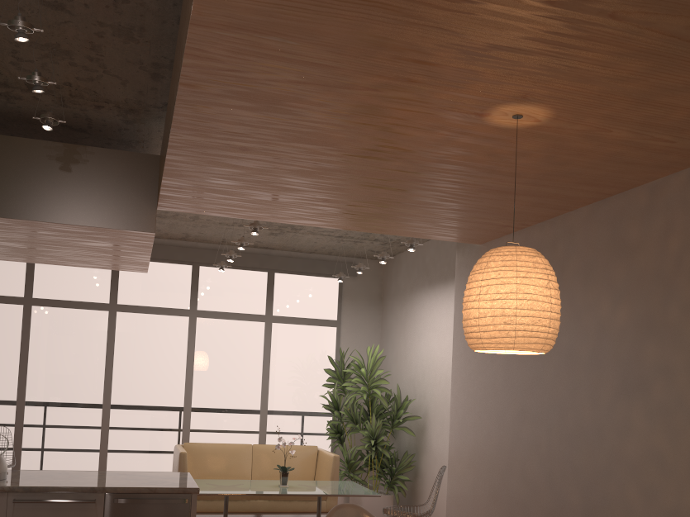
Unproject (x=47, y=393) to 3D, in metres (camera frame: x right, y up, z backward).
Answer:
(-3.73, -1.69, -8.97)

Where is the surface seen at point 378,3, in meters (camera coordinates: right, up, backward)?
(0.11, 0.80, -2.41)

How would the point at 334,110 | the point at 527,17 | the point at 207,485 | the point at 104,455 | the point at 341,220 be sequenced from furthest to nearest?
the point at 104,455 → the point at 207,485 → the point at 341,220 → the point at 334,110 → the point at 527,17

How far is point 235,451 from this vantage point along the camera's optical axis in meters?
8.31

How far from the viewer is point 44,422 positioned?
350 inches

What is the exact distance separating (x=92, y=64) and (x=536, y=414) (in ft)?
11.8

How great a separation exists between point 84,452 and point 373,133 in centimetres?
708

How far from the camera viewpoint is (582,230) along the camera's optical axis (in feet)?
15.4

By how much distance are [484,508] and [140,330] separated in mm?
5529

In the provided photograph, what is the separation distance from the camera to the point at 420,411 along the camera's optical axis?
8.69 metres

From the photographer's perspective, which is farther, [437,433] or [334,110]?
[437,433]

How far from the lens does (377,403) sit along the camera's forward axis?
9082 millimetres

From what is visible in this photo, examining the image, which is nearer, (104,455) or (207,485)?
(207,485)

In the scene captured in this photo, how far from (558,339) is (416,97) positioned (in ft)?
7.69

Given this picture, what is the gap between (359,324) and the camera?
10.3 m

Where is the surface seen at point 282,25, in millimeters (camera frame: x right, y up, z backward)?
(-213, 783, -2578)

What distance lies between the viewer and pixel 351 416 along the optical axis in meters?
8.59

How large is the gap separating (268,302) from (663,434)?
22.2ft

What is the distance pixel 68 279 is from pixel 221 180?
5.55 m

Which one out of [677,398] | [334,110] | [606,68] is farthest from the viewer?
[677,398]

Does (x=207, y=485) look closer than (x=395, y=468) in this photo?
Yes

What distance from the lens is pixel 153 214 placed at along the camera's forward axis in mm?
5337

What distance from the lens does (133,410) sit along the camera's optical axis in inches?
363
